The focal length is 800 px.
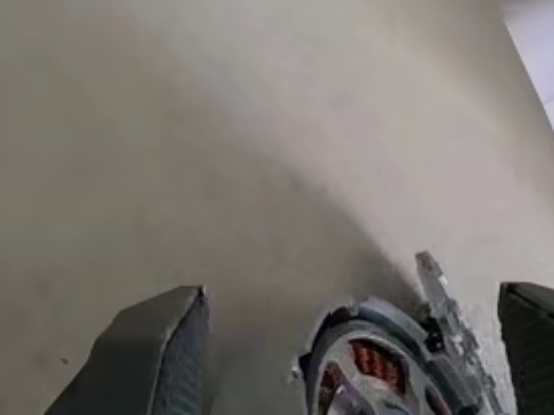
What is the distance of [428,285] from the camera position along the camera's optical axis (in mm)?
253

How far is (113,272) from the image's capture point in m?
0.15

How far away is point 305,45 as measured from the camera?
1.005 ft

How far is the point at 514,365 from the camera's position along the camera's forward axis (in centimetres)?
10.3

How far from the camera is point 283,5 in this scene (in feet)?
1.01

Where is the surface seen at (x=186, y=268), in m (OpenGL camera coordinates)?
(-0.020, -0.014, -0.175)

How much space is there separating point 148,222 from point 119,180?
0.43 inches

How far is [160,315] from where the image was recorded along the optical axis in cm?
9.4

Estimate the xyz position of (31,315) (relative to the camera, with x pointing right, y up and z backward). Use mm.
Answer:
(-41, -18, -132)

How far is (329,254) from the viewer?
240 mm

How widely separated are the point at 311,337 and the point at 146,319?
7.0cm

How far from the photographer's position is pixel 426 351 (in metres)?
0.22

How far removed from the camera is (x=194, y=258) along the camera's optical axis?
0.18m

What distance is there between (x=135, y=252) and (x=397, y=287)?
12.6 cm

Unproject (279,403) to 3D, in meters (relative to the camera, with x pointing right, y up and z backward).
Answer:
(0.000, -0.035, -0.141)
